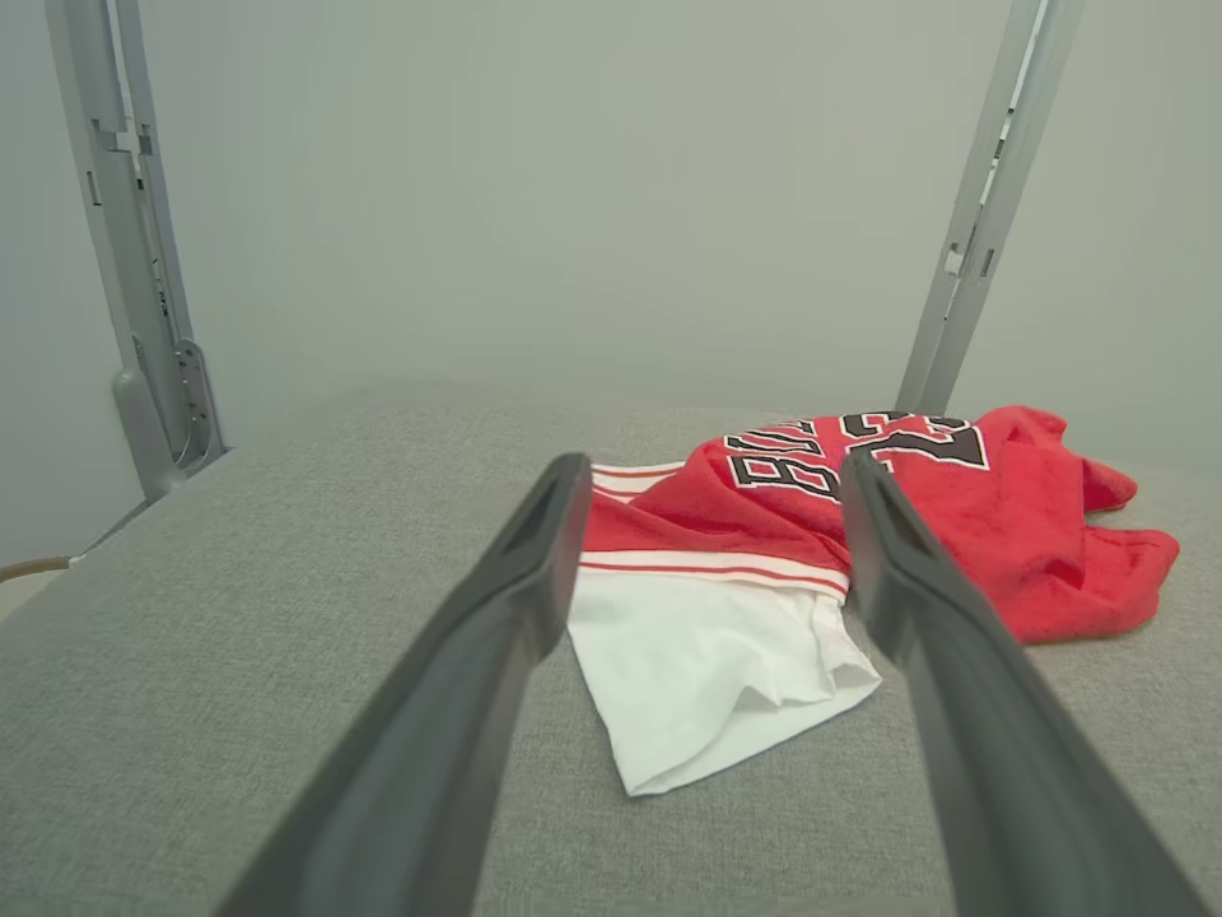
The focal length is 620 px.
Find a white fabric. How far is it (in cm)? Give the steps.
Pixel: (722, 660)
Opposite edges: (591, 692), (838, 601)
Apparent size = sqrt((838 - 591)**2 + (692 - 601)**2) = 263 px
Actual size ~ 12.2 cm
Depth = focal length * actual size / apparent size = 620 * 12.2 / 263 = 28.8 cm
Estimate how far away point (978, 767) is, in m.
0.061
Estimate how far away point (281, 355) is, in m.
0.838
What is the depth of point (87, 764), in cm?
20.6
